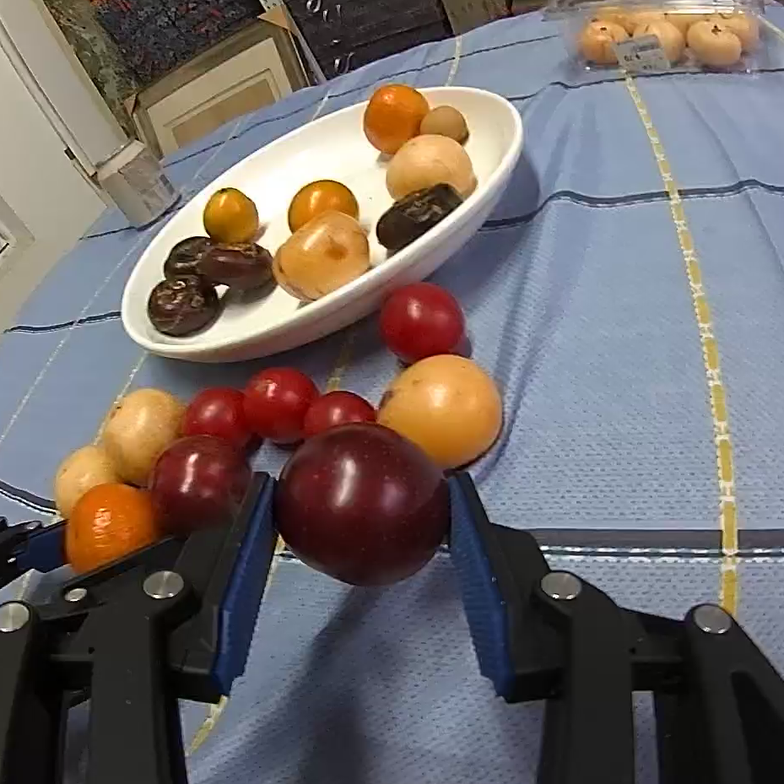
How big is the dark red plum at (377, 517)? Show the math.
Physical size ≈ 3.9 cm
Endpoints: (293, 454), (431, 557)
Size in pixels = √((431 − 293)² + (557 − 454)²) = 172 px
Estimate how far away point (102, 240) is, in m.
0.568
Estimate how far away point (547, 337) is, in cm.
18.5
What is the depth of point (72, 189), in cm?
137.2
